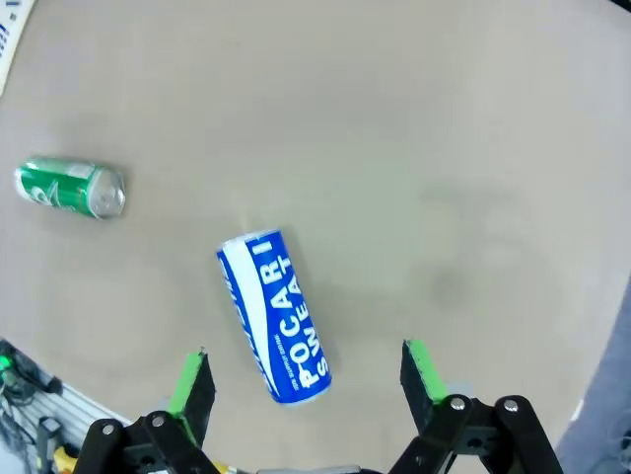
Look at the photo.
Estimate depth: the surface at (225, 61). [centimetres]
Roughly 28.2 centimetres.

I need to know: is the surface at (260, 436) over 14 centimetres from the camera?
Yes.

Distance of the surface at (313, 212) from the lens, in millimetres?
The surface at (313, 212) sits about 284 millimetres away.

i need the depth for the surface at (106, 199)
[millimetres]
Depth: 284 millimetres.

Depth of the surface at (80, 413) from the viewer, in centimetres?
It's 52.0 centimetres away.

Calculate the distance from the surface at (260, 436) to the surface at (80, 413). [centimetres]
About 46.7 centimetres apart.

